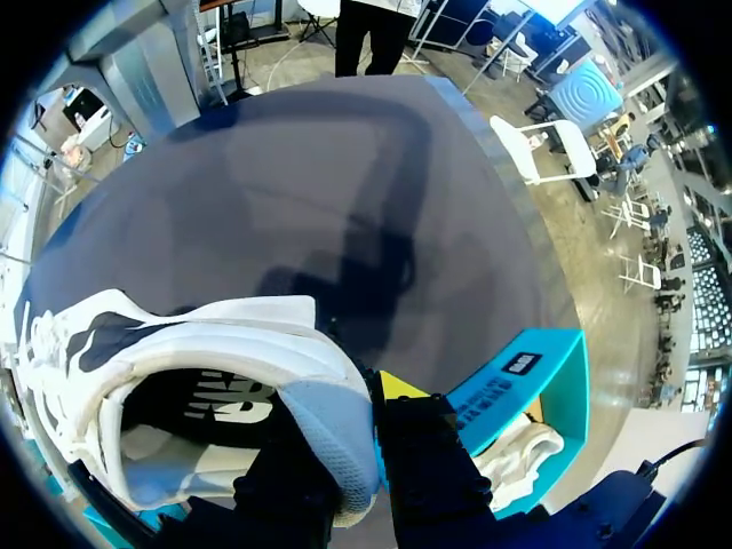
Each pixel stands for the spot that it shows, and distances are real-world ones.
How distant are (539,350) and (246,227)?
48.3 centimetres

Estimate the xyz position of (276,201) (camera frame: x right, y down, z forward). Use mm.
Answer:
(-127, -115, 324)

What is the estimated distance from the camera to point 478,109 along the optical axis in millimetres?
1648

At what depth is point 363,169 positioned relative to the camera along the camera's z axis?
1.192ft

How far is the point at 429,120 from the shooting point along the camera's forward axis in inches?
16.65

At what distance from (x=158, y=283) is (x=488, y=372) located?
53.3cm

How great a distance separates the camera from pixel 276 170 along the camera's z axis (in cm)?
33.0

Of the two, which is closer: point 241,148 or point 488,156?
point 241,148

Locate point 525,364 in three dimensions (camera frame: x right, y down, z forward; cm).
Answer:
(24.6, 12.7, 29.2)

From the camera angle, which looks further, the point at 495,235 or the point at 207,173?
the point at 495,235

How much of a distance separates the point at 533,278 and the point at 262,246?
20.25 inches

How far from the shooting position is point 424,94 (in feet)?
1.445

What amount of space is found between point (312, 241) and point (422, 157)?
0.851 ft

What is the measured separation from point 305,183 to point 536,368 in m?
0.438

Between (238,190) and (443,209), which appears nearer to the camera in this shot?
(238,190)

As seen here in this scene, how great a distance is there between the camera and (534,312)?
1.350 feet

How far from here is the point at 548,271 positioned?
0.441m

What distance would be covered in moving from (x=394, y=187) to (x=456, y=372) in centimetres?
31.7

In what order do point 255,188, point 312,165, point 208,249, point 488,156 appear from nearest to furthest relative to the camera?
1. point 208,249
2. point 255,188
3. point 312,165
4. point 488,156

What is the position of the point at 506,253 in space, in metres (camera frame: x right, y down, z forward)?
(0.277, -0.053, 0.411)

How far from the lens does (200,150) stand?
302 mm

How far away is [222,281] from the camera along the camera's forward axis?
0.291 m

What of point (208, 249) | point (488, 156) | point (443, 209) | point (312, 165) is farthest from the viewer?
point (488, 156)
